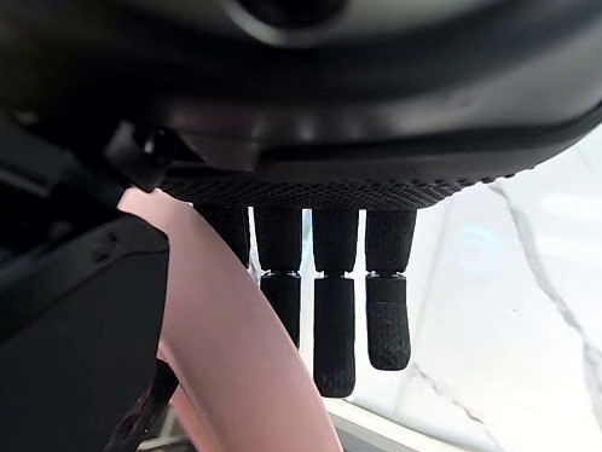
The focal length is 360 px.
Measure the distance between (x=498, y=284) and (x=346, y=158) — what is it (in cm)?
37.5

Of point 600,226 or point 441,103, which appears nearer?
point 441,103

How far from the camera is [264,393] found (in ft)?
0.29

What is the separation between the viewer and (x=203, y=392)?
0.09 meters

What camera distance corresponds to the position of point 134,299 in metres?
0.06

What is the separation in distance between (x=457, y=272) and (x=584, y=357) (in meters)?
0.14

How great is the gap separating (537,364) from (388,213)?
0.33 meters

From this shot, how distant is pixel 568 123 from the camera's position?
0.06 meters

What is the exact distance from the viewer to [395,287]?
12.7cm

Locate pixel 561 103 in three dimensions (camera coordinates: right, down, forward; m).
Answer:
(0.040, -0.019, 0.055)

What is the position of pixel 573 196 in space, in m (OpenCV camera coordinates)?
(0.276, -0.030, 0.353)

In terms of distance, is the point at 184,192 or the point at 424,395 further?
the point at 424,395

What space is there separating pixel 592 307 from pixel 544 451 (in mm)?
143

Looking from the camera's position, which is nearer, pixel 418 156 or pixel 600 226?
pixel 418 156

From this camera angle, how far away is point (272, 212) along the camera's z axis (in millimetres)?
114

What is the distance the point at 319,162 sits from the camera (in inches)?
2.50

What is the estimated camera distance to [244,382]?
0.289 feet
